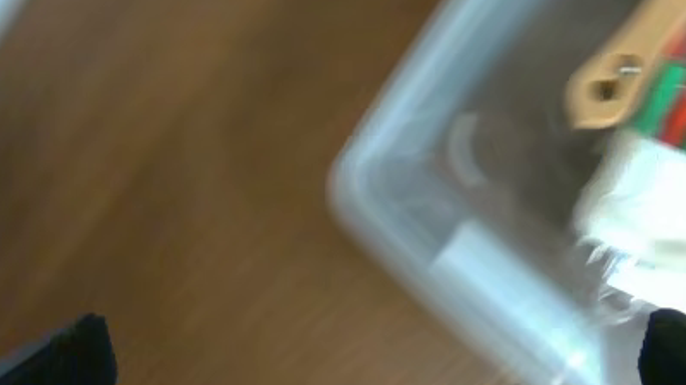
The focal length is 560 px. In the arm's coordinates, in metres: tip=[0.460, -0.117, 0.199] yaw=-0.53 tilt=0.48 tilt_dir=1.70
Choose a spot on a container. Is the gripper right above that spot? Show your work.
Container: at (466, 165)
Where the gripper would land: (498, 181)
Offset right in the image ≈ -0.016 m
Offset up in the image ≈ 0.008 m
Image right, in the arm's axes = (cos(yaw), sin(yaw)) = (cos(-0.53), sin(-0.53)) = (0.863, -0.506)
Image up, in the arm's axes = (-sin(yaw), cos(yaw)) = (0.506, 0.863)
Move = offset right × image right + offset up × image up = -0.016 × (0.863, -0.506) + 0.008 × (0.506, 0.863) = (-0.010, 0.015) m
Target = tip + move = (0.460, -0.117) + (-0.010, 0.015) = (0.450, -0.102) m
Distance to move = √((-0.010)² + 0.015²) = 0.018 m
Lined up (within 0.02 m)? 0.018 < 0.02, so yes
